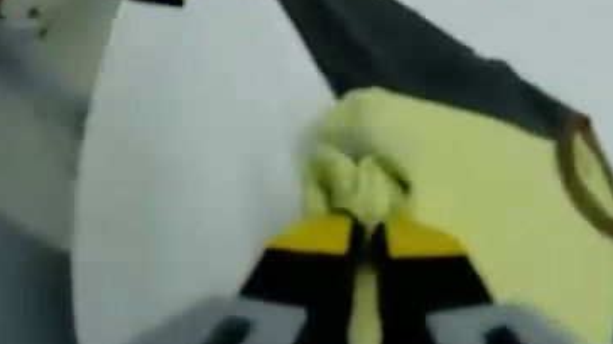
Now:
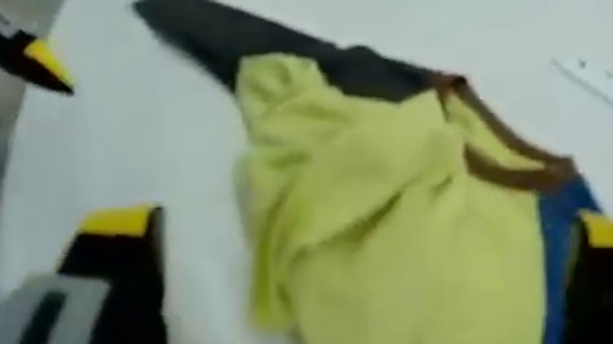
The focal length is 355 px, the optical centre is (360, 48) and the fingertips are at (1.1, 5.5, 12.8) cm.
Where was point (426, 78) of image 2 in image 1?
[559, 114]
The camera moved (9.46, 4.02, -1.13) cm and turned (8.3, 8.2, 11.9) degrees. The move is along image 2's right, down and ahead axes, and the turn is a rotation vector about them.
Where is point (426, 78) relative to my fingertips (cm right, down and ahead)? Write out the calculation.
Match in image 1: (559, 114)
Lens distortion: too large to triangulate
Depth by eye ~ 31.8 cm
Right of the camera = (x - centre x) * depth / focal length = (426 - 360) * 31.8 / 355 = 5.9 cm
Down from the camera = (y - centre y) * depth / focal length = (78 - 48) * 31.8 / 355 = 2.7 cm
From the fingertips = (right, down, depth) - fingertips = (5.9, 2.7, 31.8) - (1.1, 5.5, 12.8) = (4.8, -2.8, 19.0) cm
If I closed now, would that point be between the fingertips? no
